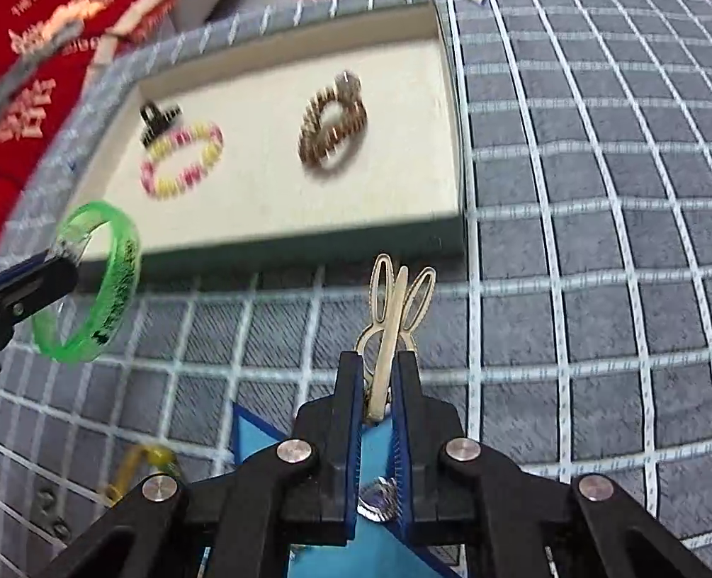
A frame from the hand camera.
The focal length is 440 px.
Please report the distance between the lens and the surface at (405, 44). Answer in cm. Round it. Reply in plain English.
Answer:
In camera coordinates, the surface at (405, 44) has a depth of 30 centimeters.
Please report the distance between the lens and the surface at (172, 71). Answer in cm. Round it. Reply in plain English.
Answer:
In camera coordinates, the surface at (172, 71) has a depth of 34 centimeters.
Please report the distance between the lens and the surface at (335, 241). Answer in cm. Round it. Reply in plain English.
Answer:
In camera coordinates, the surface at (335, 241) has a depth of 20 centimeters.
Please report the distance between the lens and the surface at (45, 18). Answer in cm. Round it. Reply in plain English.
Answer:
In camera coordinates, the surface at (45, 18) has a depth of 113 centimeters.
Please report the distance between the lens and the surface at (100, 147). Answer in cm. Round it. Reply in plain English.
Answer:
In camera coordinates, the surface at (100, 147) has a depth of 31 centimeters.
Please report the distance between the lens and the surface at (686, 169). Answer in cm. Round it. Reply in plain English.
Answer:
In camera coordinates, the surface at (686, 169) has a depth of 19 centimeters.
